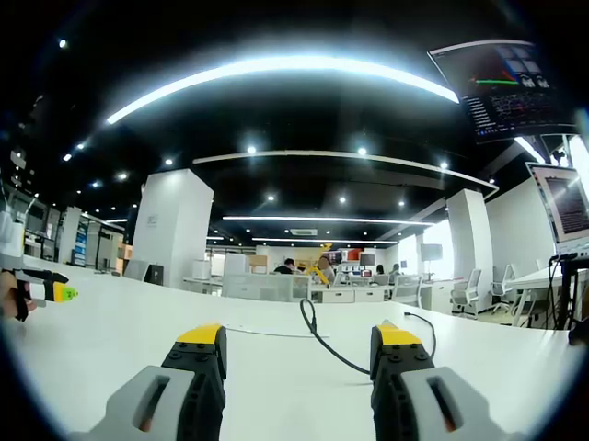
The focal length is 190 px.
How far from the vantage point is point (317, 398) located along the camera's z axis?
0.570 ft

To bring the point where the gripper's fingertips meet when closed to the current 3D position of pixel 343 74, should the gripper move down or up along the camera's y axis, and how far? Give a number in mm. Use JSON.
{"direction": "up", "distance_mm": 1794}

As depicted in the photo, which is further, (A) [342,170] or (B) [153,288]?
(A) [342,170]

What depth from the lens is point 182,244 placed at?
9.048 ft

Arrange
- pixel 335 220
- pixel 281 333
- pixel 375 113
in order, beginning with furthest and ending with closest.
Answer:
1. pixel 335 220
2. pixel 375 113
3. pixel 281 333

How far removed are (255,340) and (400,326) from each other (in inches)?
16.26

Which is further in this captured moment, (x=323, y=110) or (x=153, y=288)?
(x=323, y=110)

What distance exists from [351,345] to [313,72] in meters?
2.335

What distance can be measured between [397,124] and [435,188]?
2420mm

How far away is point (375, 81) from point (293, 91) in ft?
3.196

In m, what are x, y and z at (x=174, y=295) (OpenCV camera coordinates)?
(-0.644, 0.328, 0.841)

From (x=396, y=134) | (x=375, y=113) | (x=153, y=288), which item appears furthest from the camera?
(x=396, y=134)

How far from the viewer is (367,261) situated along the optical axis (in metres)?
5.287

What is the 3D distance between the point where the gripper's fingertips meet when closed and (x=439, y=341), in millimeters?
390

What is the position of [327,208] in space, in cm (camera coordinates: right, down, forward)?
(83.4, -68.9, 527.1)

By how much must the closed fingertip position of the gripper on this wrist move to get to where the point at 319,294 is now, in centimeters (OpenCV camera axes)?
(29.0, 74.9, 232.3)

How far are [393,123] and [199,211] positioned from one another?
3.507 metres

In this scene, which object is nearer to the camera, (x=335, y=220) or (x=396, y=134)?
(x=396, y=134)

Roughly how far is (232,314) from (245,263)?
190.9 centimetres

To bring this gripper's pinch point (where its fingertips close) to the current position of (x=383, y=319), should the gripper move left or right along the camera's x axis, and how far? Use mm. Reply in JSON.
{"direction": "right", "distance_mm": 290}

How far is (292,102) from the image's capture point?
2.033 metres

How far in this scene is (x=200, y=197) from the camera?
323.5 cm

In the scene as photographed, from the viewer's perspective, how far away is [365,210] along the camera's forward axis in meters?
5.271

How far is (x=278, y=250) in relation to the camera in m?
5.722

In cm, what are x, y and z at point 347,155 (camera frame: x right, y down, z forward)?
(76.5, -117.3, 270.7)

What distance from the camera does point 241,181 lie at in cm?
405.4

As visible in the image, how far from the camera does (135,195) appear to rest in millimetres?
4060
